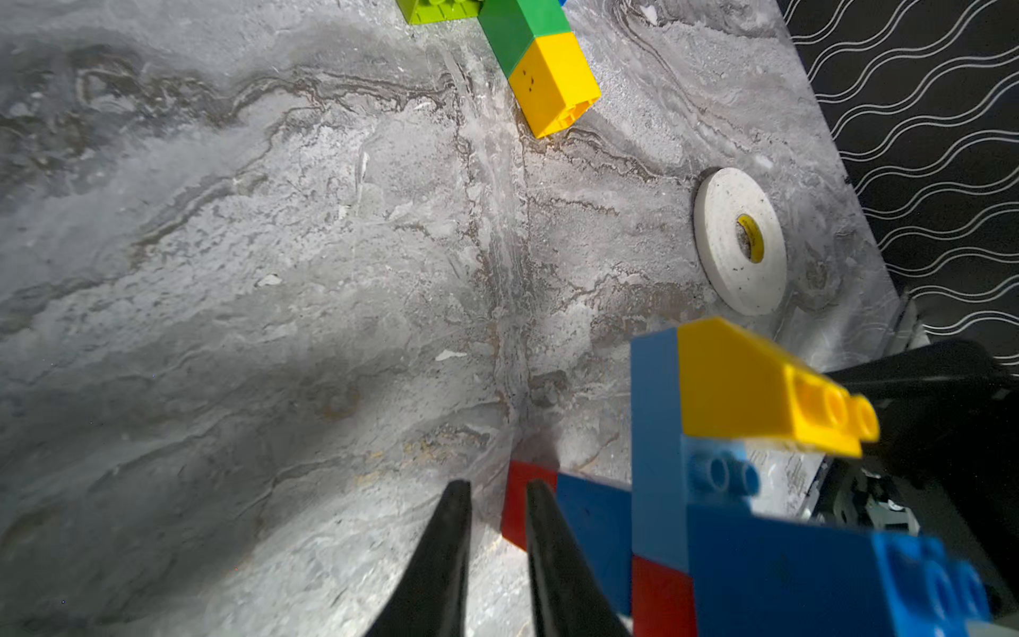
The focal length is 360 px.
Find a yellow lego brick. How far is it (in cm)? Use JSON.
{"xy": [751, 392], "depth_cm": 8.4}
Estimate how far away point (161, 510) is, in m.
0.117
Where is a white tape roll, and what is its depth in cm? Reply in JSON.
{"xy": [734, 204], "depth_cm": 30.2}
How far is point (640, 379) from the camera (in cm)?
10.7
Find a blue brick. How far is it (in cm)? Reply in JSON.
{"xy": [688, 472], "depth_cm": 9.2}
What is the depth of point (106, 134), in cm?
12.7
